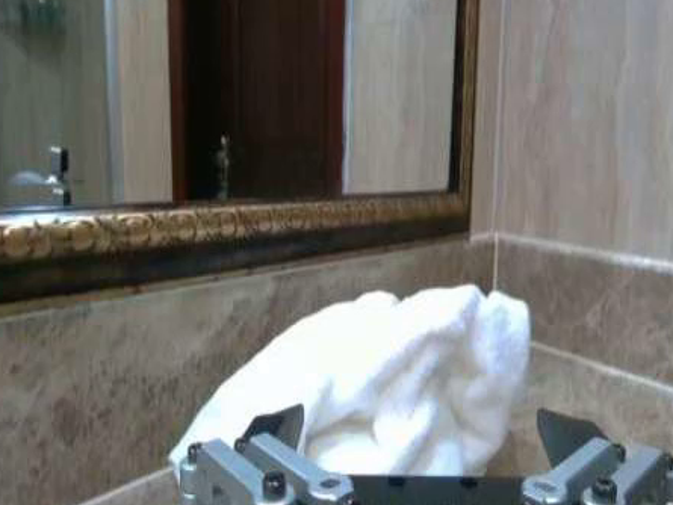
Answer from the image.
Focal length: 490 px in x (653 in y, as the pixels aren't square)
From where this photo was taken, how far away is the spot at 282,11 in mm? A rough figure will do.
1271 millimeters.
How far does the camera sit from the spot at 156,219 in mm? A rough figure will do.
410 millimeters.
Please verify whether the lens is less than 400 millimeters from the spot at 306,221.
No.
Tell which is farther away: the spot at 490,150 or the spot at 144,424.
The spot at 490,150.
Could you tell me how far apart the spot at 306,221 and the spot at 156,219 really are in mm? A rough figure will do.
143 millimeters.
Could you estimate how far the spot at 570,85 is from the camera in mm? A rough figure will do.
667 millimeters.
